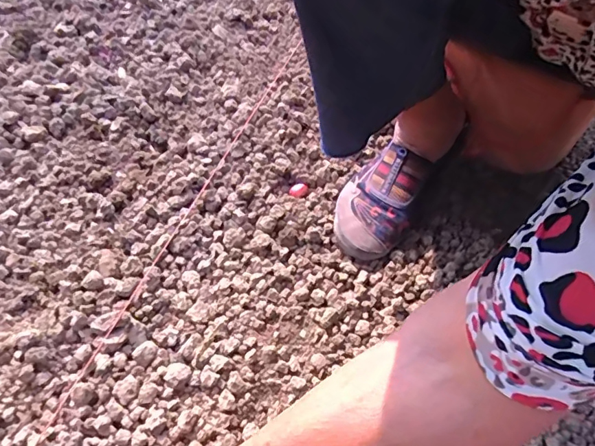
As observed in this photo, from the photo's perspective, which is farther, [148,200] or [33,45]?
[33,45]

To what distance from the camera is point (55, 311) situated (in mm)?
462

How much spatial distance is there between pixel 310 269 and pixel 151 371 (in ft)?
0.628

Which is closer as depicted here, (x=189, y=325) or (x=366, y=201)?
(x=189, y=325)

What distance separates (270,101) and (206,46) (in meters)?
0.162

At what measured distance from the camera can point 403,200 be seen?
528 millimetres

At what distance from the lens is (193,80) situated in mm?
688

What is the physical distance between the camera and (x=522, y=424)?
21.0 centimetres

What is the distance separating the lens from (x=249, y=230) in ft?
1.781

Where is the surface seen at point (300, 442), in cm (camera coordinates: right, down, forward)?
(0.2, 12.3, 26.0)

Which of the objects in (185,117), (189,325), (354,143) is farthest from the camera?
(185,117)

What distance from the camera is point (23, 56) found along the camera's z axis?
0.725 meters

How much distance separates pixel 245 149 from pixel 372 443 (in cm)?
43.4

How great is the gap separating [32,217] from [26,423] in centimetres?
23.1

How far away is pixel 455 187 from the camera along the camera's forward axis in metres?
0.595

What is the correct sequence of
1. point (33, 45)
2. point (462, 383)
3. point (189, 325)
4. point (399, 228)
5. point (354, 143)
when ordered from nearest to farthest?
point (462, 383), point (354, 143), point (189, 325), point (399, 228), point (33, 45)

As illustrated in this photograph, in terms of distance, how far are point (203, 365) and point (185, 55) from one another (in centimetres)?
48.2

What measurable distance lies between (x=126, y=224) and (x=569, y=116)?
0.517 meters

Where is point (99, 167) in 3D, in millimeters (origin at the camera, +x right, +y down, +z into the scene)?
(-250, -70, 588)

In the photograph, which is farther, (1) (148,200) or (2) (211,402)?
(1) (148,200)

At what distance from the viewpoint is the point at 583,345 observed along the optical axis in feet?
0.582

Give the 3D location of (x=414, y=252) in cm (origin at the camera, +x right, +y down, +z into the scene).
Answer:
(13.5, 3.4, 53.6)

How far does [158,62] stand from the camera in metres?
0.727
